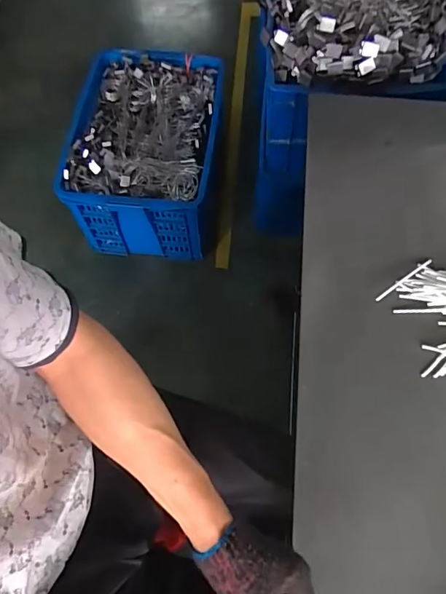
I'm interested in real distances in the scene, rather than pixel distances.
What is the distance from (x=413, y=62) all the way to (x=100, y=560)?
1.08 meters

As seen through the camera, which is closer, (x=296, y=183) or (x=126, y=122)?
(x=296, y=183)

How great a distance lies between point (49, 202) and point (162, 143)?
49.2cm

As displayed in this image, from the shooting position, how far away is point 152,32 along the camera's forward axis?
89.01 inches

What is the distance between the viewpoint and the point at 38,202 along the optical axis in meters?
1.64

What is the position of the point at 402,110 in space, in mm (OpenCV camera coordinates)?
(330, -343, 809)

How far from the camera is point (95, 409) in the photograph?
439 mm

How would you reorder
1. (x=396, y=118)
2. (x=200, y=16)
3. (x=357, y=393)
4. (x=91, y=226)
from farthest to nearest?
(x=200, y=16), (x=91, y=226), (x=396, y=118), (x=357, y=393)

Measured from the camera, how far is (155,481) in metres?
0.43

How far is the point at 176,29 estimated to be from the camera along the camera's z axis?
7.411 feet

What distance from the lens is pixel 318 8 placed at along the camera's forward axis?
0.99m

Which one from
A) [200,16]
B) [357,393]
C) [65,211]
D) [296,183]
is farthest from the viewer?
[200,16]

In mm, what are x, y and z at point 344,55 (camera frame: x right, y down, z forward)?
(265, -528, 963)

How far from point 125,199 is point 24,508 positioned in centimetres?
102.0

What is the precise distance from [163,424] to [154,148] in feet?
4.11

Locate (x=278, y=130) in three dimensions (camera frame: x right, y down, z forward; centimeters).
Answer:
(14.5, -43.9, 116.1)

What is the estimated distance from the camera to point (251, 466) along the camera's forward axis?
60.9 cm

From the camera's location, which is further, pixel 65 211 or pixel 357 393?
pixel 65 211

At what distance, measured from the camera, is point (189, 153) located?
1.49 m

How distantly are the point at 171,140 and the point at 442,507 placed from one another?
131.0 centimetres

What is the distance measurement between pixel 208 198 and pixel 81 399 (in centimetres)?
131.2

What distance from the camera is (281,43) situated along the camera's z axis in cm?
102.0

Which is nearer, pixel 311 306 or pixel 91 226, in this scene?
pixel 311 306
